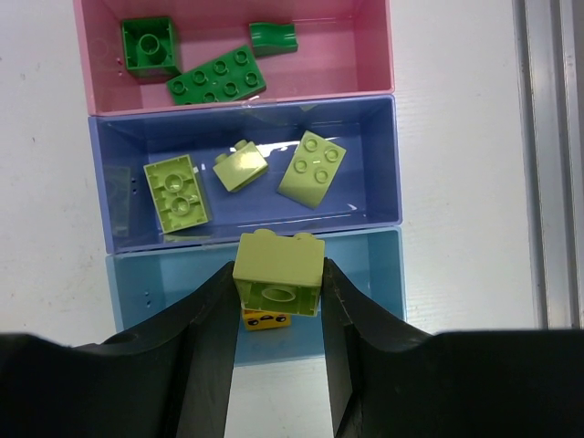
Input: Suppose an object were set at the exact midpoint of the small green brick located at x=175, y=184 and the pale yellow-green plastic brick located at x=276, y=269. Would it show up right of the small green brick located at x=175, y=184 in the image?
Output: yes
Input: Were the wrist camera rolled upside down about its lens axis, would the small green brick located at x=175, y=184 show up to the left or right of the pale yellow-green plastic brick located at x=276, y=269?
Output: right
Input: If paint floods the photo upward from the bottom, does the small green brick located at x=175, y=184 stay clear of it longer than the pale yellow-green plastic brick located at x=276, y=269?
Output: yes
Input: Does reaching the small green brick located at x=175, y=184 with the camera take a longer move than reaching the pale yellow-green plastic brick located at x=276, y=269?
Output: yes
